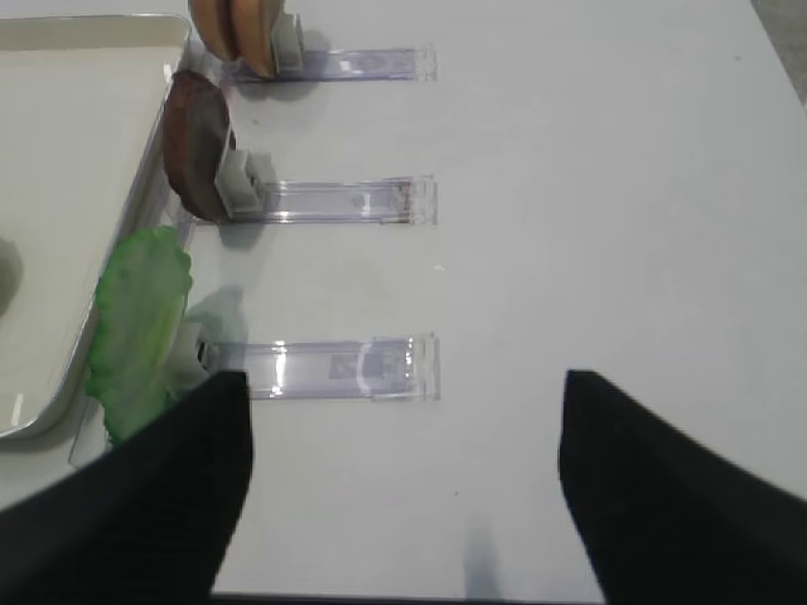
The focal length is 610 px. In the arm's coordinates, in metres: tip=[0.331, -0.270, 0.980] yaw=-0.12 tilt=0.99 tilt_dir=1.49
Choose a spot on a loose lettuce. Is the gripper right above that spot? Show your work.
Loose lettuce: pixel (136, 330)
Going straight down, the gripper lands at: (427, 584)
Gap right in the image ≈ -0.132 m
Gap up in the image ≈ 0.098 m
Image right, in the arm's axes = (cos(yaw), sin(yaw)) = (cos(-0.12), sin(-0.12)) = (0.993, -0.120)
Image up, in the arm's axes = (-sin(yaw), cos(yaw)) = (0.120, 0.993)
Move = gap right * image right + gap up * image up = -0.132 * (0.993, -0.120) + 0.098 * (0.120, 0.993) = (-0.119, 0.113) m
New position = tip + move = (0.331, -0.270) + (-0.119, 0.113) = (0.212, -0.157) m
Length of the move = sqrt((-0.119)^2 + 0.113^2) = 0.164 m
Lined up (within 0.02 m)? 0.164 >= 0.02, so no
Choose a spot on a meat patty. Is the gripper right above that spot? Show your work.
Meat patty: pixel (193, 144)
Going straight down, the gripper lands at: (427, 584)
Gap right in the image ≈ -0.127 m
Gap up in the image ≈ 0.219 m
Image right, in the arm's axes = (cos(yaw), sin(yaw)) = (cos(-0.12), sin(-0.12)) = (0.993, -0.120)
Image up, in the arm's axes = (-sin(yaw), cos(yaw)) = (0.120, 0.993)
Move = gap right * image right + gap up * image up = -0.127 * (0.993, -0.120) + 0.219 * (0.120, 0.993) = (-0.100, 0.233) m
New position = tip + move = (0.331, -0.270) + (-0.100, 0.233) = (0.231, -0.037) m
Length of the move = sqrt((-0.100)^2 + 0.233^2) = 0.254 m
Lined up (within 0.02 m)? 0.254 >= 0.02, so no
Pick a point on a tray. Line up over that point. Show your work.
Tray: pixel (76, 189)
Going straight down, the gripper lands at: (427, 584)
Gap right in the image ≈ -0.241 m
Gap up in the image ≈ 0.255 m
Image right, in the arm's axes = (cos(yaw), sin(yaw)) = (cos(-0.12), sin(-0.12)) = (0.993, -0.120)
Image up, in the arm's axes = (-sin(yaw), cos(yaw)) = (0.120, 0.993)
Move = gap right * image right + gap up * image up = -0.241 * (0.993, -0.120) + 0.255 * (0.120, 0.993) = (-0.209, 0.282) m
New position = tip + move = (0.331, -0.270) + (-0.209, 0.282) = (0.122, 0.012) m
Length of the move = sqrt((-0.209)^2 + 0.282^2) = 0.351 m
Lined up already (within 0.02 m)? 0.351 >= 0.02, so no
